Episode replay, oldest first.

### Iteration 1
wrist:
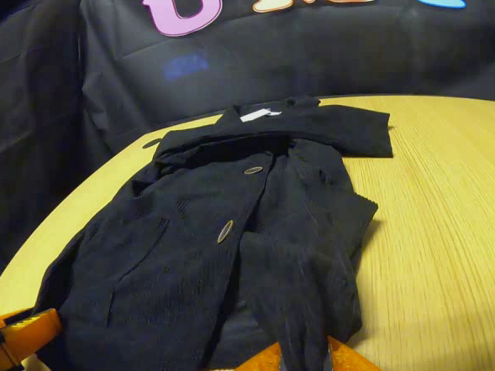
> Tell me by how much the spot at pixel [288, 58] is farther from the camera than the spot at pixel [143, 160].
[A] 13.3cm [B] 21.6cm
[B] 21.6cm
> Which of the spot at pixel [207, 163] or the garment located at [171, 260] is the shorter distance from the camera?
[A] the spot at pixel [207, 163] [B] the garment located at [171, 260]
[B] the garment located at [171, 260]

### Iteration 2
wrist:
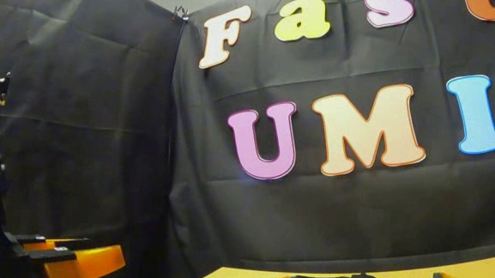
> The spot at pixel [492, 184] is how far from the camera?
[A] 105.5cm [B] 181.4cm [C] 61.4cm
[C] 61.4cm
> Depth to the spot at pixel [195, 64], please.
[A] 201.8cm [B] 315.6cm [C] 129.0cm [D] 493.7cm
[C] 129.0cm
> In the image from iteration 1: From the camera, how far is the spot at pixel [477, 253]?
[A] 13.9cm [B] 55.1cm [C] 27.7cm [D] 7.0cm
[A] 13.9cm
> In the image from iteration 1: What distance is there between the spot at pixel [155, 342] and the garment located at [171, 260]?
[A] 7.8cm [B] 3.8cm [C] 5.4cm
[A] 7.8cm
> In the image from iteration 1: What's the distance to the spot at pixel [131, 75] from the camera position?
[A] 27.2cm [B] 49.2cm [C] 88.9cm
[C] 88.9cm
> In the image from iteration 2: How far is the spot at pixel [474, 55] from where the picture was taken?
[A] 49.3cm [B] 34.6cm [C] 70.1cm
[C] 70.1cm
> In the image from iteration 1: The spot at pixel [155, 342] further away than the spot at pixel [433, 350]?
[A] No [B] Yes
[B] Yes
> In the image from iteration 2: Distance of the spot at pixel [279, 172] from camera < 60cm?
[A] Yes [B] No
[B] No
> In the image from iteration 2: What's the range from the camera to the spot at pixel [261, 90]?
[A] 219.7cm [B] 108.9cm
[B] 108.9cm
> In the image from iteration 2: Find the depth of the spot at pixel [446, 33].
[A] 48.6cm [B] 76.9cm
[B] 76.9cm
